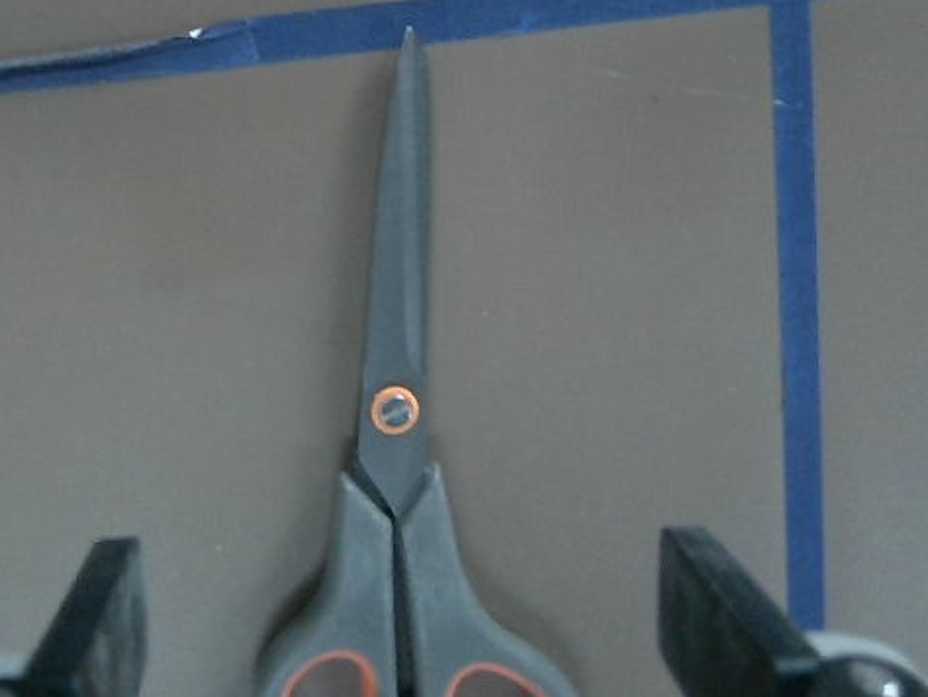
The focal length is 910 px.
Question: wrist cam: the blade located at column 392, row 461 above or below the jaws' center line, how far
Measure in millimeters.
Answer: 2 millimeters up

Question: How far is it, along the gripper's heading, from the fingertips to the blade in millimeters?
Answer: 42 millimeters

